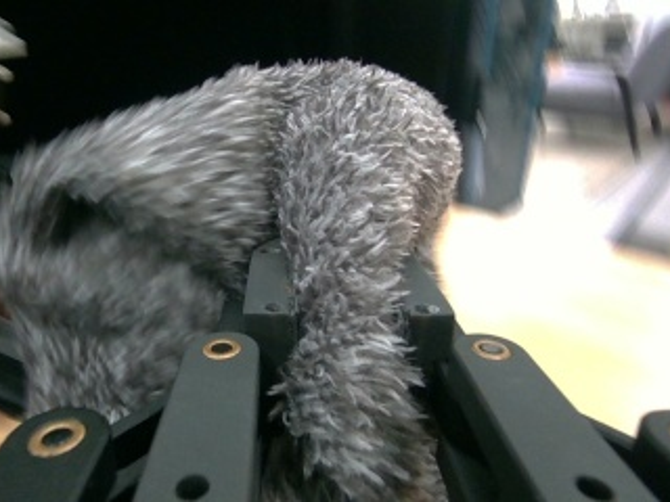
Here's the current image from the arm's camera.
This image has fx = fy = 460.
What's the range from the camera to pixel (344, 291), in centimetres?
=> Somewhere near 7.8 cm.
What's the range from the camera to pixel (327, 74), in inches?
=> Roughly 3.9 in.
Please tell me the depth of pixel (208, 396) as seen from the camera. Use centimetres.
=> That's 5.9 cm.
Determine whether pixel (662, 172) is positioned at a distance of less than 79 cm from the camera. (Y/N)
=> N
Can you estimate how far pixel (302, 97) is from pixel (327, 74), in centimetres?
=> My estimate is 0.8 cm.
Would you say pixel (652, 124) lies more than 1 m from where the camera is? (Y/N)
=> Y
